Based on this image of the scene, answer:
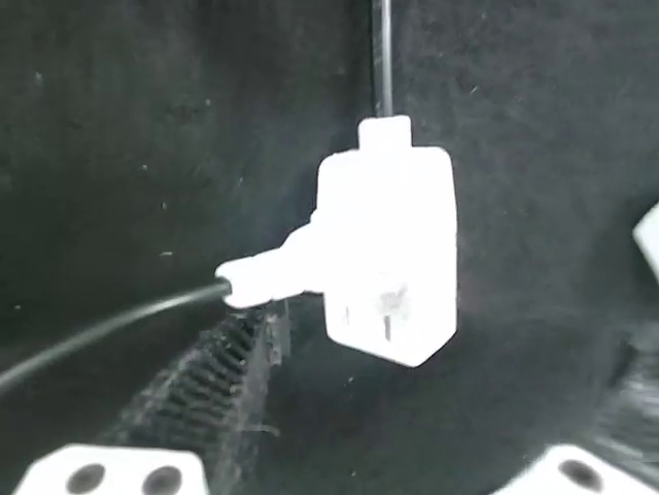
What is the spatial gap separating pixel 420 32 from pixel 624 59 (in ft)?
0.18

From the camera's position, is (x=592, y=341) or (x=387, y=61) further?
(x=592, y=341)

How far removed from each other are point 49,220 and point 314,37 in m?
0.08

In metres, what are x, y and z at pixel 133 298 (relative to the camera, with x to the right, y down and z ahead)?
(-0.054, 0.016, 0.132)

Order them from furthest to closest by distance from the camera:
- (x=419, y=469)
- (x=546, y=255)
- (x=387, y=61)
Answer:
(x=419, y=469)
(x=546, y=255)
(x=387, y=61)

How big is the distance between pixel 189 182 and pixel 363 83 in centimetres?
5.2

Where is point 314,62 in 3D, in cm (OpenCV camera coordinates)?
(-0.2, -4.4, 11.5)

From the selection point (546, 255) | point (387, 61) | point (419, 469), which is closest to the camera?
point (387, 61)

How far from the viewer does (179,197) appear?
0.406 feet

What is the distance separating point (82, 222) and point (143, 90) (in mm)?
39

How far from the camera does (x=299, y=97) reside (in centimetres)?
11.8

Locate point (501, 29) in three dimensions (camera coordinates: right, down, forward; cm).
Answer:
(4.4, -5.3, 11.6)

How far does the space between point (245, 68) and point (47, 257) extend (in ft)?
0.24

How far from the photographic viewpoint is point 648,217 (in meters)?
0.13

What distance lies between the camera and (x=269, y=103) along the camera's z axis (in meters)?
0.12

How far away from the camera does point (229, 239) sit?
129mm

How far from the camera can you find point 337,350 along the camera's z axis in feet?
0.47

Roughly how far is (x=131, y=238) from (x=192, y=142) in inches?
1.23

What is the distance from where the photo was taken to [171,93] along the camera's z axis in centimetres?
11.5

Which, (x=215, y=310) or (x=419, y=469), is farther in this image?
(x=419, y=469)

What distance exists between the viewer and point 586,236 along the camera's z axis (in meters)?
0.14

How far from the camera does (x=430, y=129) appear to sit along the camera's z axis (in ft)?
0.40

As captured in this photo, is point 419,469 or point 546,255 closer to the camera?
point 546,255
